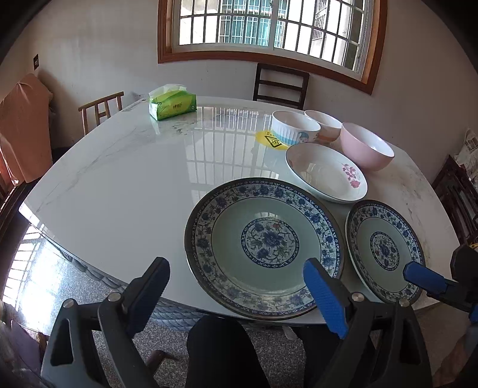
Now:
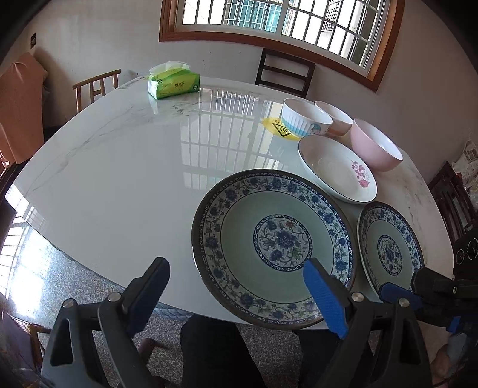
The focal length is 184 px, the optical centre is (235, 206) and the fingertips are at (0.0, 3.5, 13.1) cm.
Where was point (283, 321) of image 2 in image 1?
[266, 312]
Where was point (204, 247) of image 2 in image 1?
[195, 246]
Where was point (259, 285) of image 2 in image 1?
[245, 280]
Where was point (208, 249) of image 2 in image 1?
[199, 248]
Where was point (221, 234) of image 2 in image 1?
[211, 236]
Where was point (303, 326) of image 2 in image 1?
[286, 318]
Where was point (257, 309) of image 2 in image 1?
[243, 301]
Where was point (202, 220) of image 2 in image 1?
[194, 224]
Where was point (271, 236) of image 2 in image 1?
[258, 237]
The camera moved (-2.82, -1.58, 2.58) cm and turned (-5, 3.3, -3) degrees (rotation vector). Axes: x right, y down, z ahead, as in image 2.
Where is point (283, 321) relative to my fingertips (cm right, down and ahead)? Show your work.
Match in image 1: (266, 312)
Lens distortion: too large to triangulate
Depth by eye: about 14.6 cm
Right of the camera: about 4.5 cm
Down from the camera: about 11.0 cm
From the fingertips = (right, down, depth) - fingertips = (4.5, 11.0, 14.6) - (0.0, 3.5, 13.1) = (4.5, 7.5, 1.5) cm
Between the fingers? no
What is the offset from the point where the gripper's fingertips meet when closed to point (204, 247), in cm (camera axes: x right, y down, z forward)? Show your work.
Match in image 1: (195, 246)
Lens distortion: small
With the camera's turn undone = (195, 246) rotated by (5, -3.3, 3) degrees = (183, 228)
Shift in x = 183 - 204 = -21 px
Pixels from centre = 183 - 235 = -52 px
Depth = (focal length * move right - pixels from centre * move ahead) / shift = (184 * (-2.82) - (-52) * 2.58) / (-21) = (-518.88 - (-134.16)) / (-21) = -384.72 / (-21) = 18.3 cm
Right of the camera: about -3.3 cm
Down from the camera: about 4.2 cm
From the fingertips = (right, down, depth) - fingertips = (-3.3, 4.2, 18.3) - (0.0, 3.5, 13.1) = (-3.3, 0.7, 5.2) cm
Between the fingers? no
